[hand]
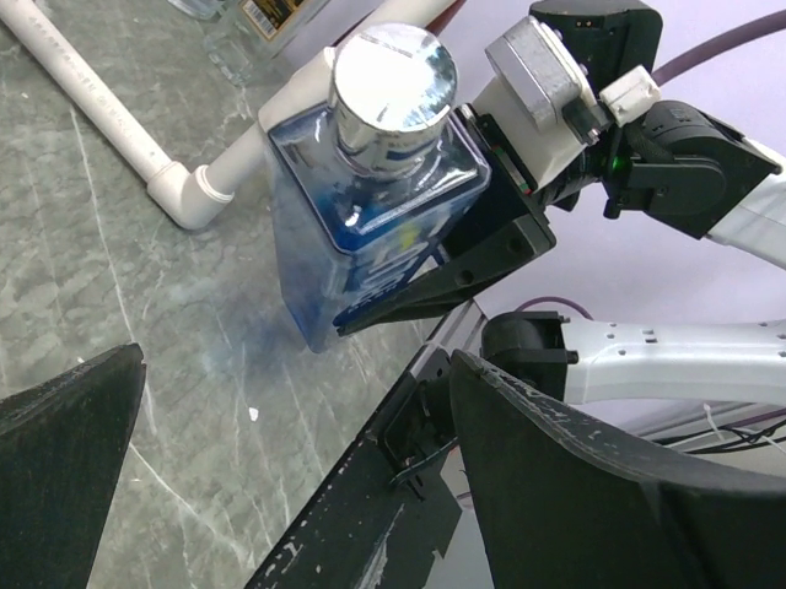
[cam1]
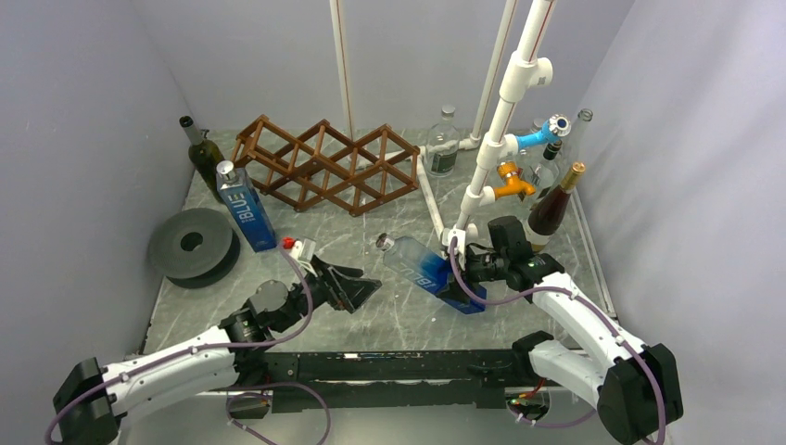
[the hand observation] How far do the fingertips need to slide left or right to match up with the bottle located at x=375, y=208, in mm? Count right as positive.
24
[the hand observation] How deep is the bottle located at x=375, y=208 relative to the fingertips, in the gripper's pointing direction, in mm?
44
